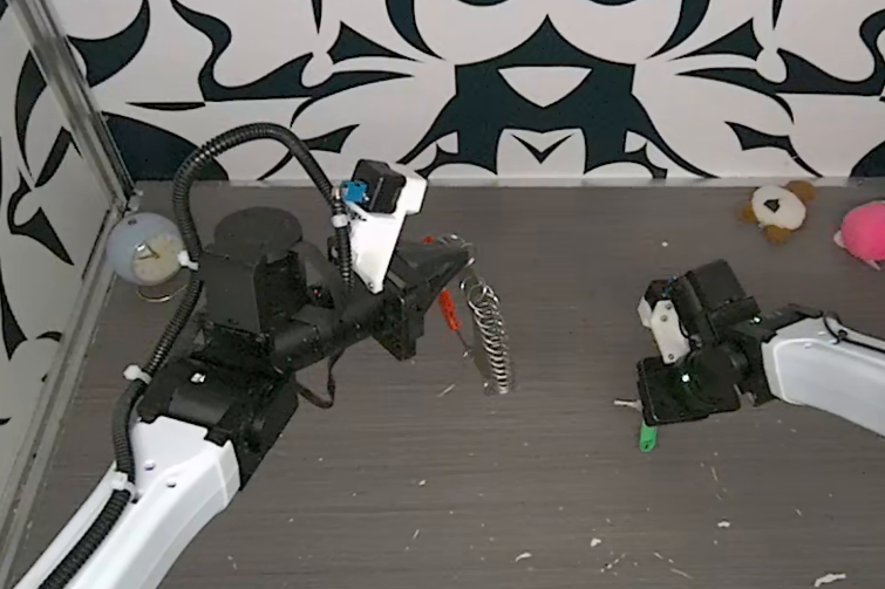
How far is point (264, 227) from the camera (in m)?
0.594
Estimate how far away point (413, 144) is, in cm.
124.0
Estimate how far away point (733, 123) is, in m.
1.229
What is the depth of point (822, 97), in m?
1.180
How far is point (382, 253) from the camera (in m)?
0.655
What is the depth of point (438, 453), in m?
0.977
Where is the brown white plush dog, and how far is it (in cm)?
(777, 212), 118.3 cm
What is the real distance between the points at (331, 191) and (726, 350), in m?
0.353
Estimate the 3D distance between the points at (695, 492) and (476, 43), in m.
0.603
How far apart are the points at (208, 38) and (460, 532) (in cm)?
67.5
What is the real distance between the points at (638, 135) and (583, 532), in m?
0.566
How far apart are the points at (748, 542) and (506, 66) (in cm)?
64.3
